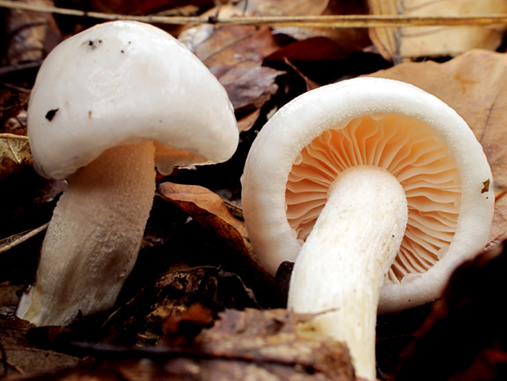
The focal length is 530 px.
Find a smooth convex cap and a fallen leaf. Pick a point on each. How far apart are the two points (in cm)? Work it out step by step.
Smooth convex cap: pixel (382, 144), depth ≈ 12.8 cm
Fallen leaf: pixel (217, 224), depth ≈ 13.0 cm
Difference across the image ≈ 4.4 cm
Depth difference = 13.0 - 12.8 = 0.2 cm
Straight-line distance = √(difference across the image² + depth difference²) = √(4.4² + 0.2²) = 4.4 cm
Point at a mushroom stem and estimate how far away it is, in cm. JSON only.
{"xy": [93, 238], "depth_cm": 11.5}
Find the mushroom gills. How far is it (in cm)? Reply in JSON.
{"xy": [400, 161], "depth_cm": 13.1}
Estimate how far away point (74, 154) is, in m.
0.10
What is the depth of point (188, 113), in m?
0.10
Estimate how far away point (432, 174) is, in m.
0.13
